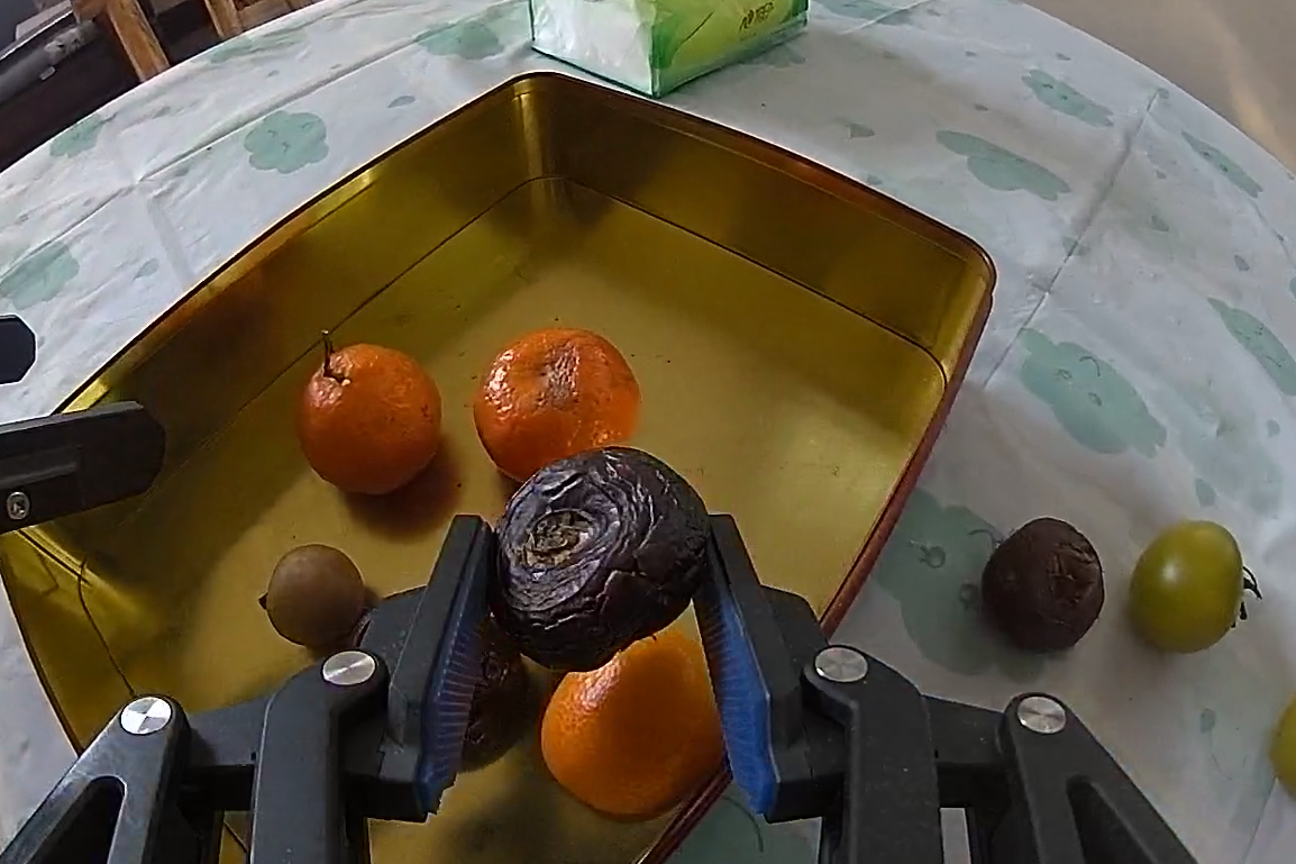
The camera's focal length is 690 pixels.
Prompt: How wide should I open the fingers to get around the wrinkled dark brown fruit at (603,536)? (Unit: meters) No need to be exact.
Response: I'd say 0.04 m.

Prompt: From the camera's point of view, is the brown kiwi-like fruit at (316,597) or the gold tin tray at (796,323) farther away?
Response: Farther: the gold tin tray

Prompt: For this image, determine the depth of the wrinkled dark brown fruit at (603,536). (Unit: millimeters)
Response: It's roughly 103 mm from the lens.

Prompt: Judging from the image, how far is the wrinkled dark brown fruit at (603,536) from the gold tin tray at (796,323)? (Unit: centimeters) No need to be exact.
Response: roughly 14 cm

